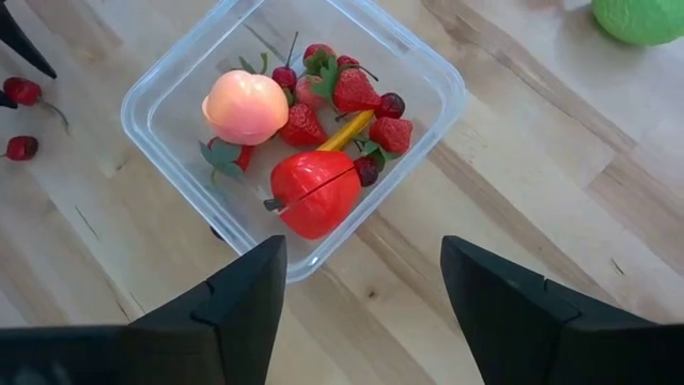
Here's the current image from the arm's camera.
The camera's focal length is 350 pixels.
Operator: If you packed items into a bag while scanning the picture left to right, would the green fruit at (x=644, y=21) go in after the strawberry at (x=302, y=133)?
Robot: yes
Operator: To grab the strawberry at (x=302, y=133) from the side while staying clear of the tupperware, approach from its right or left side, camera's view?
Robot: right
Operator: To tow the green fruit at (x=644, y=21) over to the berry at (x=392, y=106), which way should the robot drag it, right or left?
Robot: left
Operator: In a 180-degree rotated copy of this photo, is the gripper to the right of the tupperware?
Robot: no
